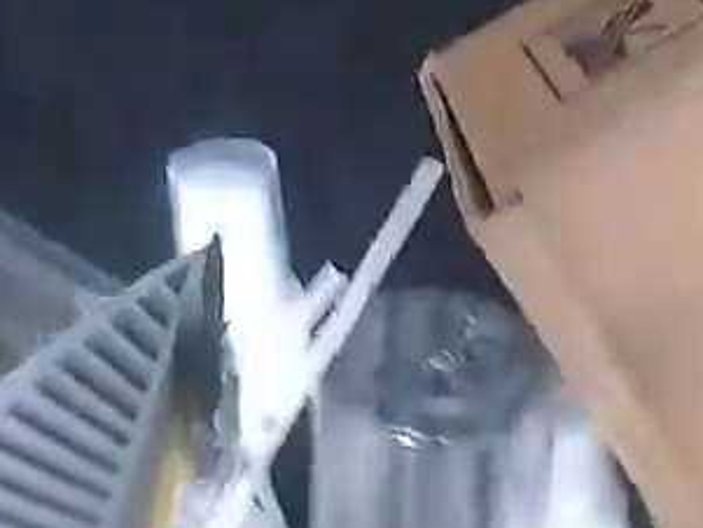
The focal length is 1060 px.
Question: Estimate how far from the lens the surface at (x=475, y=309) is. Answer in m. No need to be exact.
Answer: Approximately 0.19 meters.

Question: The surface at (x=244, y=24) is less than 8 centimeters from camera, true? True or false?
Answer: False.

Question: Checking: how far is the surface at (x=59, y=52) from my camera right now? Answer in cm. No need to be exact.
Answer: Approximately 17 centimeters.

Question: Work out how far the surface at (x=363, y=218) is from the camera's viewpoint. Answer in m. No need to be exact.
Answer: Approximately 0.19 meters.

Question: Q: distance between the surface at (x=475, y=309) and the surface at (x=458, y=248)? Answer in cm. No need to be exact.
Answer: Approximately 1 centimeter.

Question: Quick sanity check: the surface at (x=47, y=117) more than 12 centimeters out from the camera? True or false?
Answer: True.

